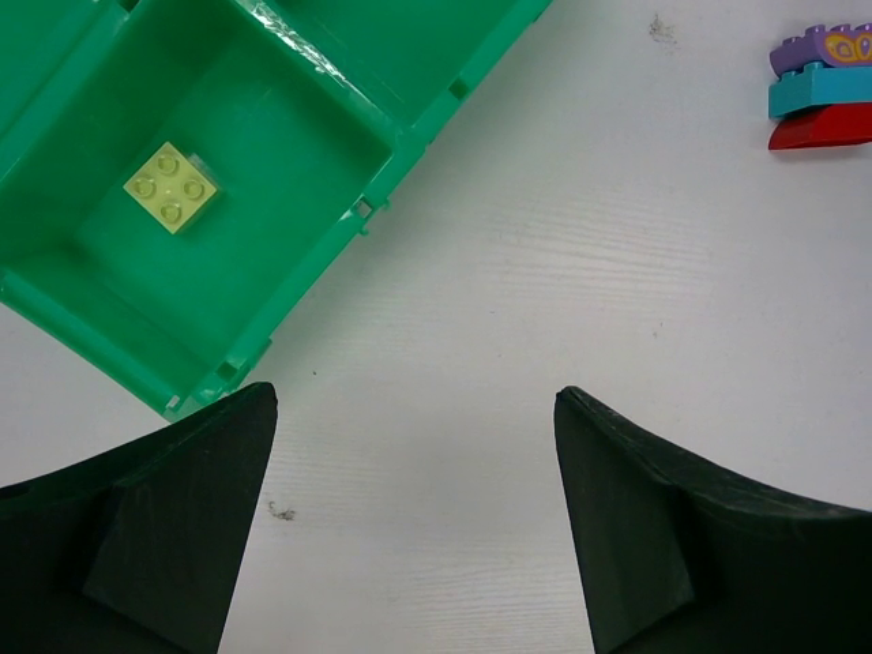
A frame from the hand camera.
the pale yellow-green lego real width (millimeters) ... 32
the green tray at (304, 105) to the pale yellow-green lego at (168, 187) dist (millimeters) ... 80
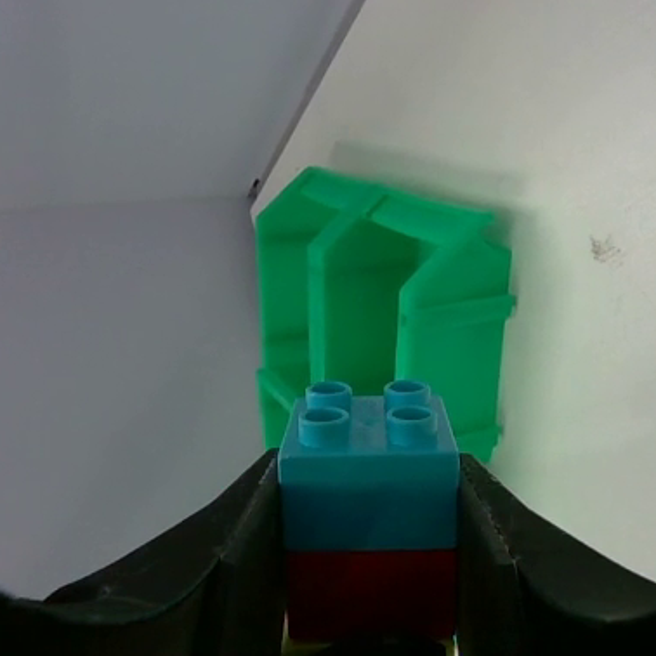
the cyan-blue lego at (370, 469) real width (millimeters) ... 31
